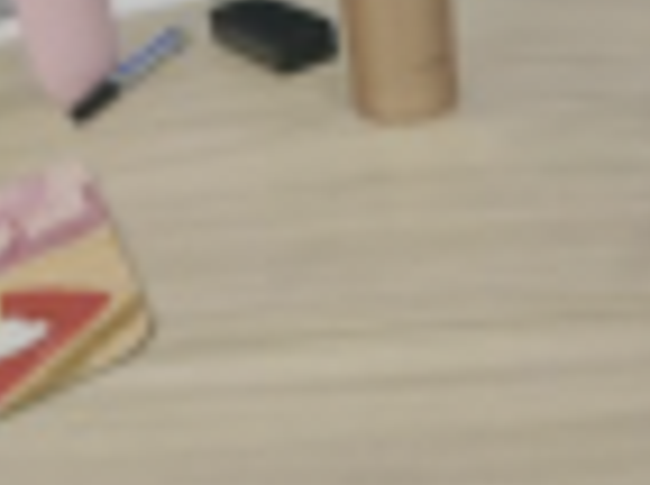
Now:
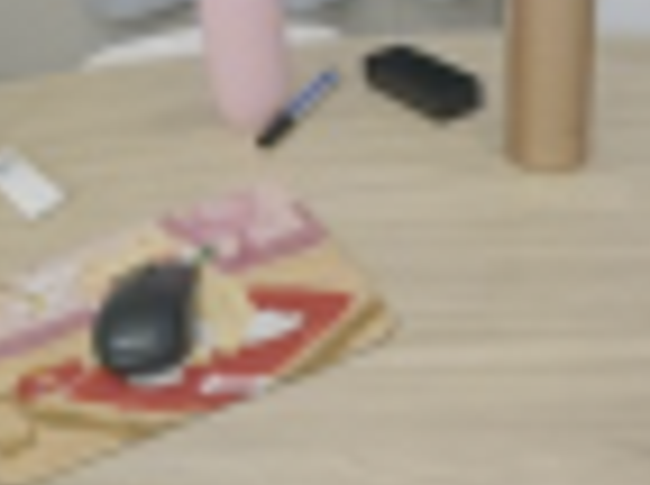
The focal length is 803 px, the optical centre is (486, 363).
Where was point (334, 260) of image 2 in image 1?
[103, 250]
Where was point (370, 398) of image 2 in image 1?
[96, 434]
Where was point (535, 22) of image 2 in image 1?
out of view
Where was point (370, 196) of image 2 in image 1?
[174, 167]
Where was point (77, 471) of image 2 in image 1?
out of view
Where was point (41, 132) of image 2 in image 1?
out of view
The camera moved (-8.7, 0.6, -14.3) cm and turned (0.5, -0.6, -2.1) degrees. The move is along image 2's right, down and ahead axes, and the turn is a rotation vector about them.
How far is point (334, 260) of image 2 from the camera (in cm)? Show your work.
Same point in image 1: (103, 250)
Lens distortion: too large to triangulate
Estimated depth ≈ 51.4 cm
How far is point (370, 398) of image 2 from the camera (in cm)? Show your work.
Same point in image 1: (96, 434)
Lens distortion: too large to triangulate
Estimated depth ≈ 43.0 cm
